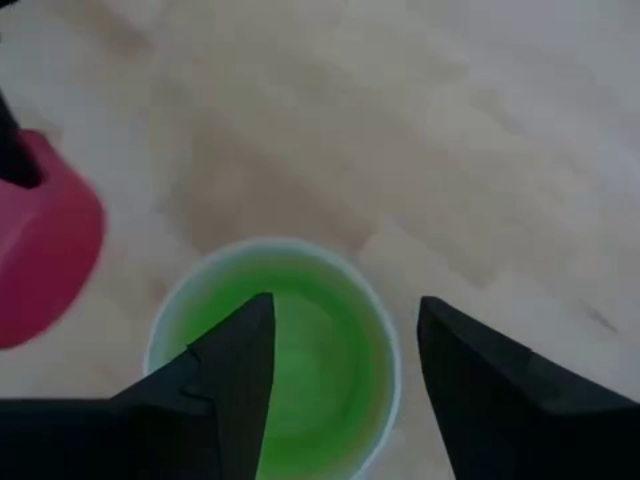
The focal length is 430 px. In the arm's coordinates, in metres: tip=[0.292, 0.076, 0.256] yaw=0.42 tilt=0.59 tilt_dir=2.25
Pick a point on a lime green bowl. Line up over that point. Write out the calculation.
Lime green bowl: pixel (350, 392)
Where the gripper would land: (363, 324)
Error right in the picture ≈ -0.010 m
Error up in the picture ≈ -0.043 m
Picture right, in the arm's axes = (cos(yaw), sin(yaw)) = (cos(0.42), sin(0.42)) = (0.913, 0.408)
Picture up, in the arm's axes = (-sin(yaw), cos(yaw)) = (-0.408, 0.913)
Move = error right × picture right + error up × picture up = -0.010 × (0.913, 0.408) + (-0.043) × (-0.408, 0.913) = (0.008, -0.043) m
New position = tip + move = (0.292, 0.076) + (0.008, -0.043) = (0.300, 0.033) m
Length of the move = √(0.008² + (-0.043)²) = 0.044 m
Lined up before moving (within 0.02 m)? 0.044 ≥ 0.02, so no
